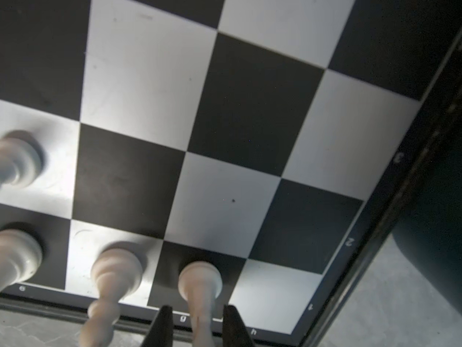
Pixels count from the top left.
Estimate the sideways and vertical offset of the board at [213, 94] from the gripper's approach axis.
right: 0.7 cm; up: 7.4 cm
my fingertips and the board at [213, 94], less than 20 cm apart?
yes
